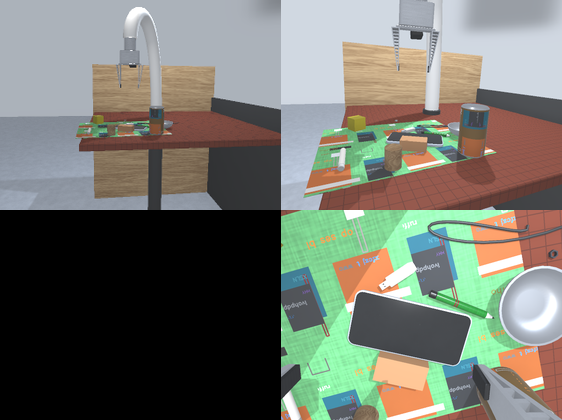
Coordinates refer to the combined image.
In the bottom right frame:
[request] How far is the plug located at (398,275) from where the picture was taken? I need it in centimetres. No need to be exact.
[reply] Approximately 28 centimetres
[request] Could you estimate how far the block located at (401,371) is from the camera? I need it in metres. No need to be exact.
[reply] Approximately 0.30 metres
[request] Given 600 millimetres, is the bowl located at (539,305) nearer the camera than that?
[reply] Yes
